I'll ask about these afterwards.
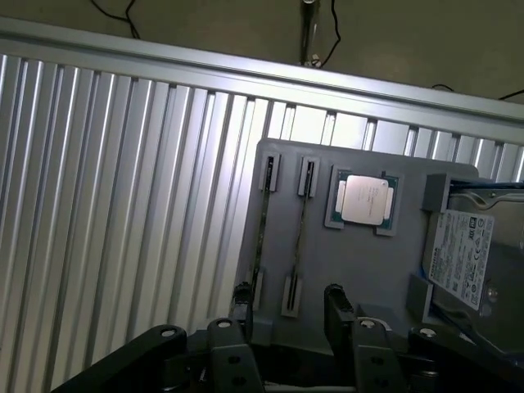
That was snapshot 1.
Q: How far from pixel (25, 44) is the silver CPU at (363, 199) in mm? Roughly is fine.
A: about 374 mm
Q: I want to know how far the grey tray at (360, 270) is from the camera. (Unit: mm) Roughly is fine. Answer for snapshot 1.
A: about 304 mm
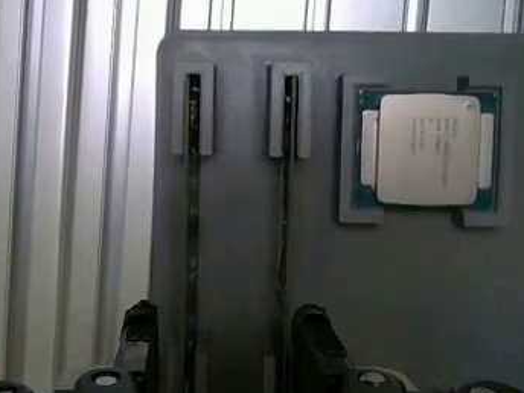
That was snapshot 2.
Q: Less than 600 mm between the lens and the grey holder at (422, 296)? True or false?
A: true
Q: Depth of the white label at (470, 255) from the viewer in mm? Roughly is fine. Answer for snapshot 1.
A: about 220 mm
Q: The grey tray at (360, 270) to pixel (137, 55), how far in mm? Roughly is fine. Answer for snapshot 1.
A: about 306 mm
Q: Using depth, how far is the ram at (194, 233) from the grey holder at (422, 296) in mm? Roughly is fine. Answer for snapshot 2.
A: about 95 mm
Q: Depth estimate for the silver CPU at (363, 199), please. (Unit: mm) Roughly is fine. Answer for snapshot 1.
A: about 288 mm
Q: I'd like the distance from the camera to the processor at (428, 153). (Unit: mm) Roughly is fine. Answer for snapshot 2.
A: about 234 mm
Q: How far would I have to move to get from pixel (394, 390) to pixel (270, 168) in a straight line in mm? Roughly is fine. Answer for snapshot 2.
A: about 142 mm
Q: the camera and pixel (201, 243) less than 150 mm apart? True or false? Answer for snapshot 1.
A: false
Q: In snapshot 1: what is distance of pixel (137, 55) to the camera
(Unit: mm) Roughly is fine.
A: about 322 mm
